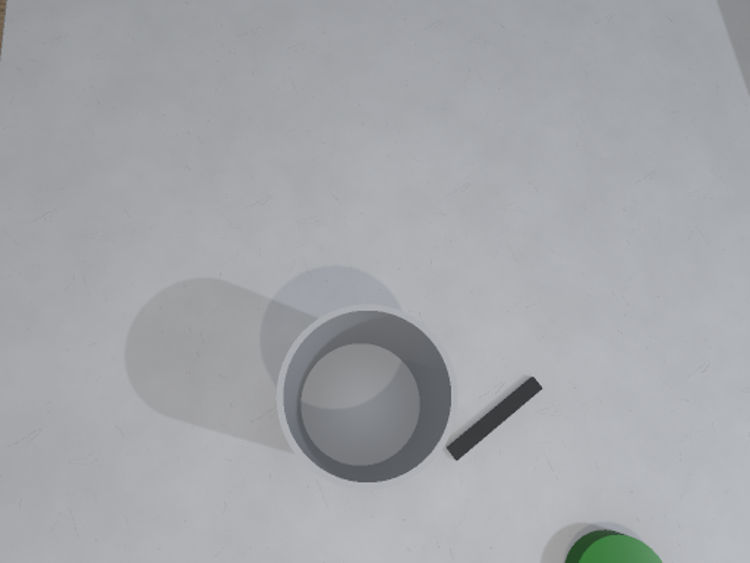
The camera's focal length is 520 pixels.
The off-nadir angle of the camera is 16°.
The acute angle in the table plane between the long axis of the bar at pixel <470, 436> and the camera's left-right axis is 37°.
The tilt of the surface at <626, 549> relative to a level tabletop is 0°.
